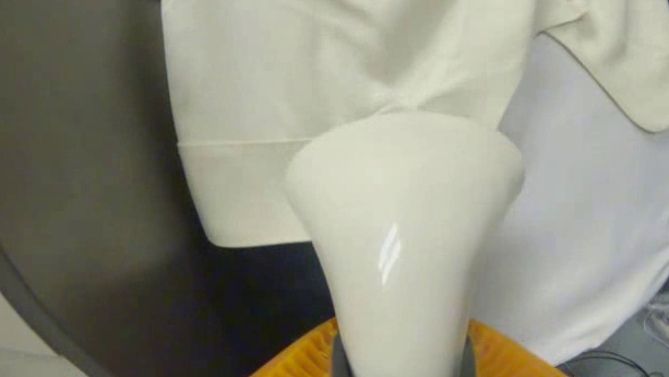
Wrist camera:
Point [605, 50] to point [523, 2], how far in m?
Answer:
Approx. 0.084 m
Could you tell me how far apart point [505, 0] and point [263, 211] really are in m?
Answer:
Approx. 0.200 m
Give me the direct distance from point [584, 240] to point [214, 9]. Use m.
Answer:
Approx. 0.313 m
Which has the larger depth value, point [214, 9] or point [571, 196]?
Answer:
Point [571, 196]
